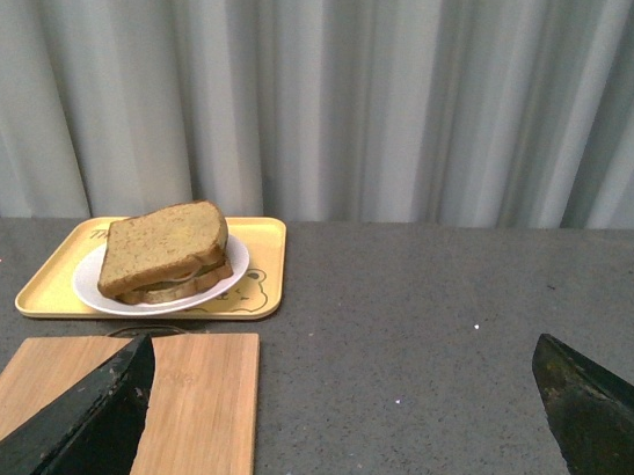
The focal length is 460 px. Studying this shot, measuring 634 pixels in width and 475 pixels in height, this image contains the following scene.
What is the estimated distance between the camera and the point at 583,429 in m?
0.086

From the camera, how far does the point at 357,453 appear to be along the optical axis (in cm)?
37.2

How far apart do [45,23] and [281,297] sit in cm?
47.0

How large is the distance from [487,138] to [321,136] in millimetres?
240

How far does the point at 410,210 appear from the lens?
0.726 m

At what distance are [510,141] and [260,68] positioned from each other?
374mm

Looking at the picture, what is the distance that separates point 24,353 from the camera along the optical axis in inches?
17.35

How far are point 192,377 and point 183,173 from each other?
374mm

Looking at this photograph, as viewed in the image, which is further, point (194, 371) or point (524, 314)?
point (524, 314)

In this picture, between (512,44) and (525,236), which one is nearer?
(512,44)

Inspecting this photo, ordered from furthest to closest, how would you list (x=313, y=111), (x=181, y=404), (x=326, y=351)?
(x=313, y=111), (x=326, y=351), (x=181, y=404)

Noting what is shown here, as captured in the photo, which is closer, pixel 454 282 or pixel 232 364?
pixel 232 364

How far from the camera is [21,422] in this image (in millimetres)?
369

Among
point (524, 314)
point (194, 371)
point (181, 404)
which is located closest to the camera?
point (181, 404)

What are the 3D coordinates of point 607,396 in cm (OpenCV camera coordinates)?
(5.0, 2.7, 8.0)

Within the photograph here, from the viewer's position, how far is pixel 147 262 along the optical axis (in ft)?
1.595

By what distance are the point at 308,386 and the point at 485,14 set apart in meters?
0.521

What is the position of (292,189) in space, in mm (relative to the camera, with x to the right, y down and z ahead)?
(-39, -76, 730)

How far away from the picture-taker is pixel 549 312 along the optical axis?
54.2 centimetres

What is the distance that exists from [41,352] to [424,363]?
38.2 cm

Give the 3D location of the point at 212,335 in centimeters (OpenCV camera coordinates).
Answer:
(-10.8, 10.1, 47.1)

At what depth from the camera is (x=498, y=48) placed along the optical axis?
620 millimetres

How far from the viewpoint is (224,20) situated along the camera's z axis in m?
0.578
